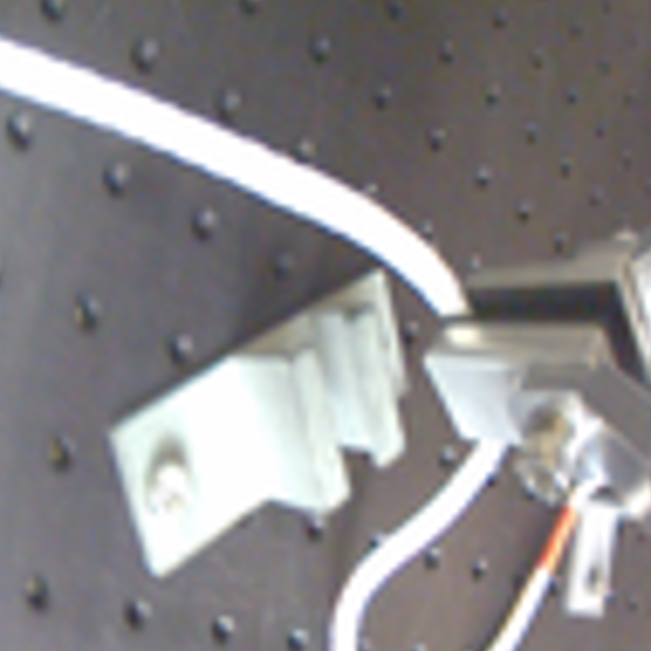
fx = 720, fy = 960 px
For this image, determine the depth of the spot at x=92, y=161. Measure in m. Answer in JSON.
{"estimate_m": 0.162}
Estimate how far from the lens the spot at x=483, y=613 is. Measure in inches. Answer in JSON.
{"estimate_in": 9.7}
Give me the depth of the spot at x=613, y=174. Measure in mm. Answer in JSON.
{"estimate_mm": 310}
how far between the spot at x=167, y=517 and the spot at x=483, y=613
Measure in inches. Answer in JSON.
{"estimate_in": 5.1}
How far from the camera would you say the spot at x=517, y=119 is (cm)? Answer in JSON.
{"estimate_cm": 26.4}
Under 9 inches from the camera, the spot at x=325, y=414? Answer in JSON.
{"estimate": true}
